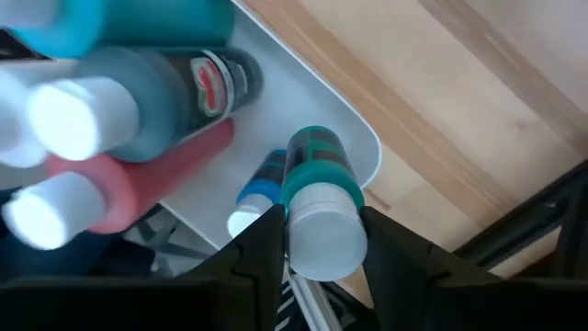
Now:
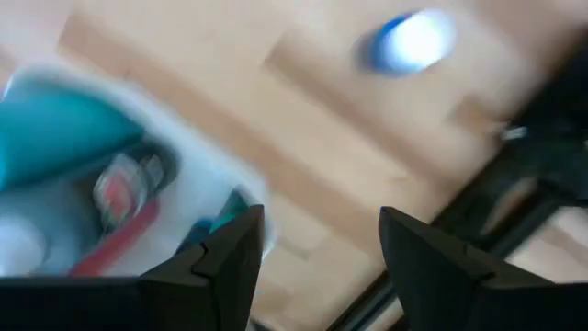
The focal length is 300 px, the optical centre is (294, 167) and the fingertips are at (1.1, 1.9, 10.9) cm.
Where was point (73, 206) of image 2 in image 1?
[169, 77]
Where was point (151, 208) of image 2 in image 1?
[227, 128]
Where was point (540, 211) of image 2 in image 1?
out of view
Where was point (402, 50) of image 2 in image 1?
out of view
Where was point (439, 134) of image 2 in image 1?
out of view
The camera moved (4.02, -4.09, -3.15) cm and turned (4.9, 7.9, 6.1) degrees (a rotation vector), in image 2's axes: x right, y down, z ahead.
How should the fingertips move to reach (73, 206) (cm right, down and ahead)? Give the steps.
In image 1: (169, 77)
Lens distortion: small
With the camera's turn undone = (169, 77) rotated by (-4.9, -7.9, -6.1) degrees = (112, 116)
Shift in y = 116 − 206 = -90 px
Pixels from centre = 116 − 167 = -51 px
Depth = (focal length × move down − pixels from centre × move ahead) ÷ shift = (300 × (-4.09) − (-51) × (-3.15)) ÷ (-90) = (-1227 − 160.65) ÷ (-90) = -1387.65 ÷ (-90) = 15.4 cm
Right of the camera ≈ -11.5 cm
Down from the camera ≈ 2.0 cm
Offset = (right, down, depth) − fingertips = (-11.5, 2.0, 15.4) − (1.1, 1.9, 10.9) = (-12.6, 0.1, 4.5) cm
Between the fingers? no
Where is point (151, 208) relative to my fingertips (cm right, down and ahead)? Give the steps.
In image 1: (227, 128)
Lens distortion: small
With the camera's turn undone = (227, 128) rotated by (-4.9, -7.9, -6.1) degrees = (180, 163)
Shift in y = 163 − 208 = -45 px
Pixels from centre = 163 − 167 = -4 px
Depth = (focal length × move down − pixels from centre × move ahead) ÷ shift = (300 × (-4.09) − (-4) × (-3.15)) ÷ (-45) = (-1227 − 12.6) ÷ (-45) = -1239.6 ÷ (-45) = 27.5 cm
Right of the camera = (x − centre x) × depth ÷ focal length = (151 − 294) × 27.5 ÷ 300 = -13.1 cm
Down from the camera = (y − centre y) × depth ÷ focal length = (208 − 167) × 27.5 ÷ 300 = 3.8 cm
Offset = (right, down, depth) − fingertips = (-13.1, 3.8, 27.5) − (1.1, 1.9, 10.9) = (-14.2, 1.9, 16.6) cm
Between the fingers? no
